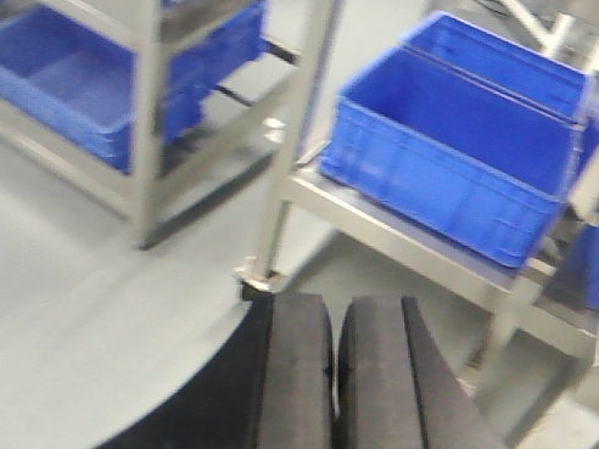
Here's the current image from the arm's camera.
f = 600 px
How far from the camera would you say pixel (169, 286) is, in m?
1.302 m

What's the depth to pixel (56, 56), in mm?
1462 mm

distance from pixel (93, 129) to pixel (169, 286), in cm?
36.1 cm

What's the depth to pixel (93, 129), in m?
1.212 m

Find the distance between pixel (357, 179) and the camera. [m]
1.111 m

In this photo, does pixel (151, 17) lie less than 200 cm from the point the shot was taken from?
yes

